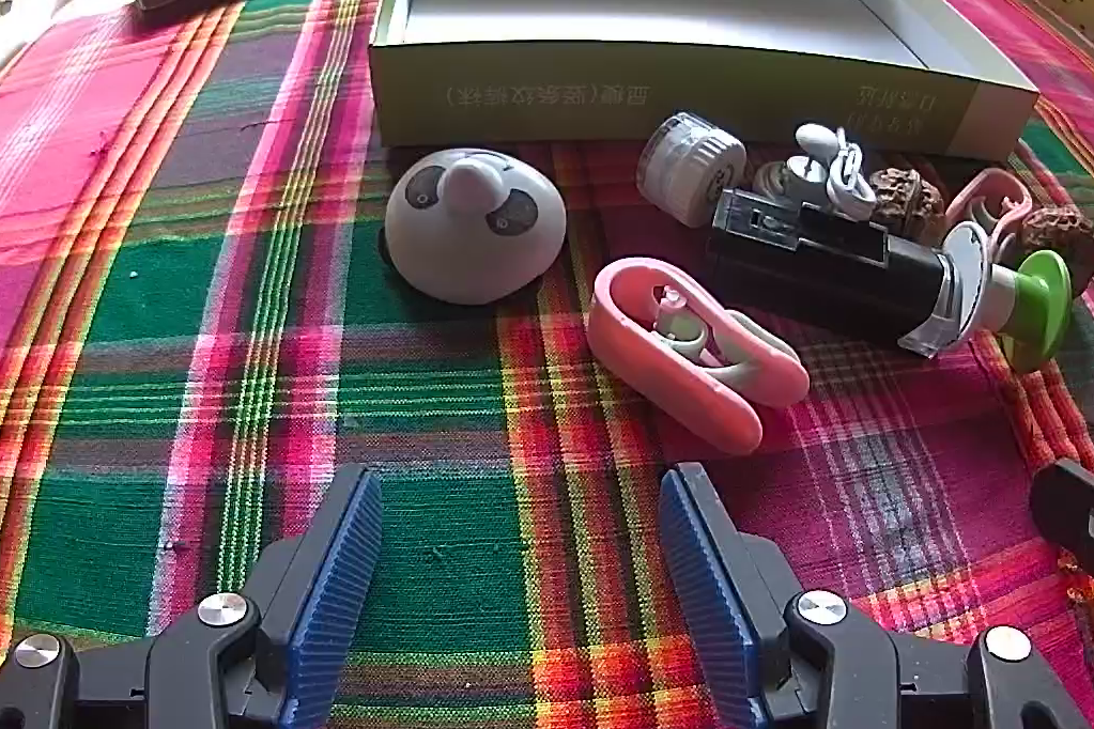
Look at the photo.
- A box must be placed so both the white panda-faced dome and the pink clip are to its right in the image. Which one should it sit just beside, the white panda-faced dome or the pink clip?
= the white panda-faced dome
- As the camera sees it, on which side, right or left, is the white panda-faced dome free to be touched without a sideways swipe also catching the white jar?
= left
